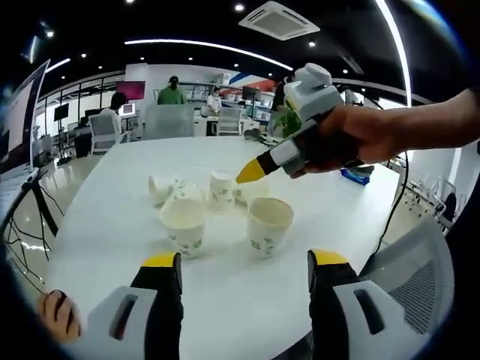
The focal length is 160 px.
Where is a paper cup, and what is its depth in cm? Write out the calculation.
Pixel: (222, 181)
Edge pixels: (210, 191), (233, 192)
Span in the image = √((233 - 210)² + (192 - 191)²) = 23 px
Physical span ≈ 5.4 cm
Depth = focal length × physical span / span in the image = 160 × 5.4 / 23 = 37.6 cm
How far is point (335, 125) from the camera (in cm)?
16.1
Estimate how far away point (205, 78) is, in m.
4.142
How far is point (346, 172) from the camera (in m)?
0.706
